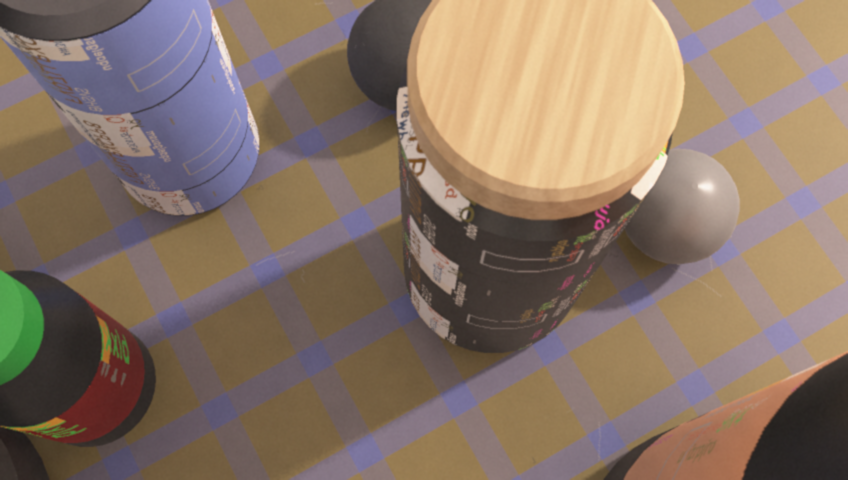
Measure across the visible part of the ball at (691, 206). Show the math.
True size ≈ 3.8 cm
Edges: (661, 261), (717, 162)
Size in pixels = √((717 − 661)² + (261 − 162)²) = 114 px
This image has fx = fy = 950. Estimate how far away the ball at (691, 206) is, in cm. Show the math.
Depth = focal length × true size / size in pixels = 950 × 3.8 / 114 = 31.7 cm
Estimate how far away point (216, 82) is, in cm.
28.1
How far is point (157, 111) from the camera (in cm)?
26.5
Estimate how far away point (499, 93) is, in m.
0.191
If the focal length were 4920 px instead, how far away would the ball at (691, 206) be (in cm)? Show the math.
Depth = focal length × true size / size in pixels = 4920 × 3.8 / 114 = 164.0 cm
